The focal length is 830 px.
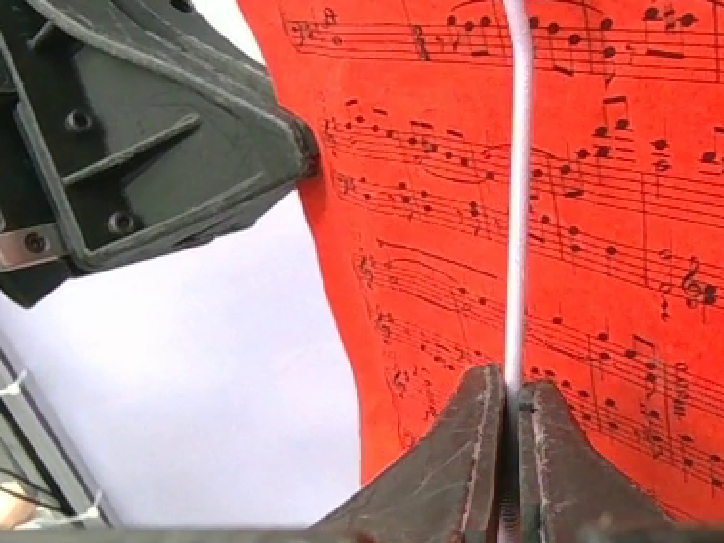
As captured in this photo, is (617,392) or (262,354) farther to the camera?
(262,354)

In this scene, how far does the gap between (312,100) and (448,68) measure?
0.163ft

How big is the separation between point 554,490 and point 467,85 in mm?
90

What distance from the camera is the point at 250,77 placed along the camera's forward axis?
8.68 inches

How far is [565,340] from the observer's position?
16.0 cm

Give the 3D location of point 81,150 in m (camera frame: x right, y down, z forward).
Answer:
(-0.074, -0.033, 0.247)

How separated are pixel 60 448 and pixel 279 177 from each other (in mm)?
626

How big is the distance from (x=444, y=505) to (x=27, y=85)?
20.0cm

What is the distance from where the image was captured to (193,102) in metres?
0.228

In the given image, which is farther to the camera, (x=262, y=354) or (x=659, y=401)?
(x=262, y=354)

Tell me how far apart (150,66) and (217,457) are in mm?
590

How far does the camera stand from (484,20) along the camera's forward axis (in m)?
0.146

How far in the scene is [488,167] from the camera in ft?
0.528

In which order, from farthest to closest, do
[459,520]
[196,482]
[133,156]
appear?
1. [196,482]
2. [133,156]
3. [459,520]

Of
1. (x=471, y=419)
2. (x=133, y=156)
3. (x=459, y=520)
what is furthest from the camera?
(x=133, y=156)

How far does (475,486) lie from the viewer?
9.2 centimetres

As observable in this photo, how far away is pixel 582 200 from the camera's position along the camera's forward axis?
143 millimetres

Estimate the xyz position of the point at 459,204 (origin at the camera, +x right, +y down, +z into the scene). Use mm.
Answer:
(21, -14, 172)

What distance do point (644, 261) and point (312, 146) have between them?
0.097m

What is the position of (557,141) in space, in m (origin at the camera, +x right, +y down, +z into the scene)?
(0.034, -0.023, 0.141)

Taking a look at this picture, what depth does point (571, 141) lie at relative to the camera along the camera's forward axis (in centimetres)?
13.9

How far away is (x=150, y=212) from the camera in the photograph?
0.245 m
